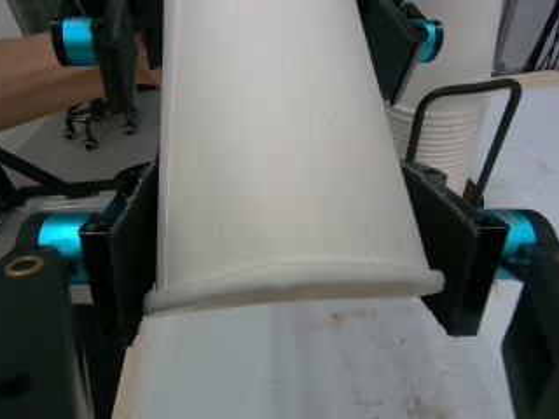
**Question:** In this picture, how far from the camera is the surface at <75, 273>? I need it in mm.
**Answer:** Approx. 79 mm.

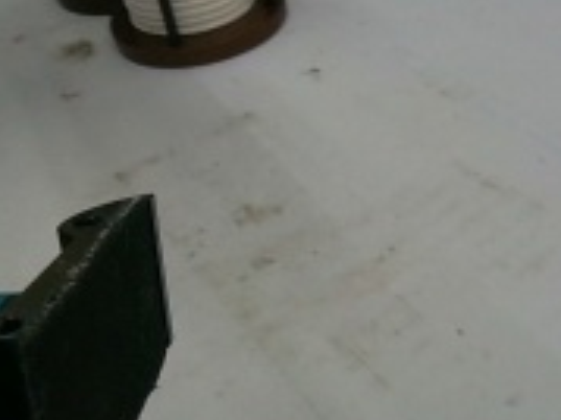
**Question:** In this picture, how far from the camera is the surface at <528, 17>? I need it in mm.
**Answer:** Approx. 378 mm.

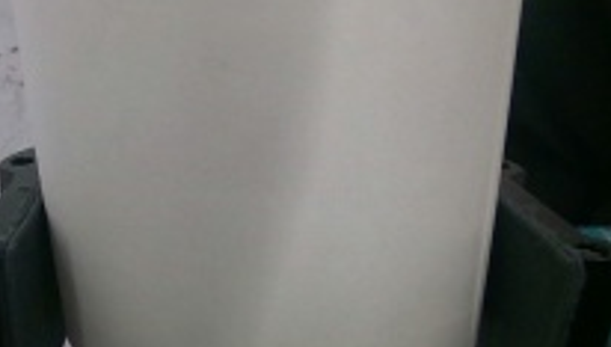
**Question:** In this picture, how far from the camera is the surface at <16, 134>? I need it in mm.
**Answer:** Approx. 187 mm.

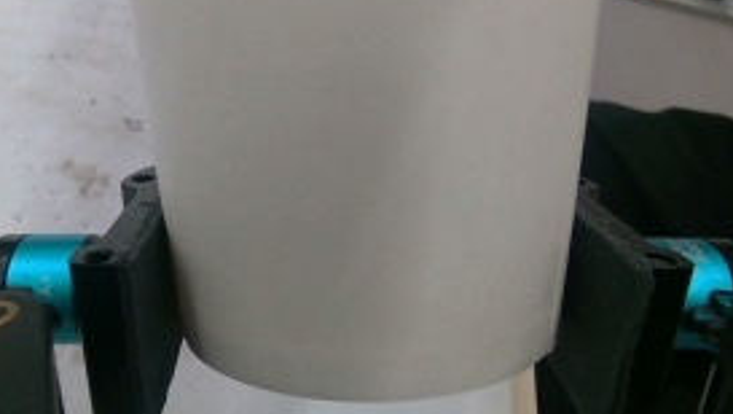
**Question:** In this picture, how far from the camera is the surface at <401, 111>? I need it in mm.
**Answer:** Approx. 65 mm.

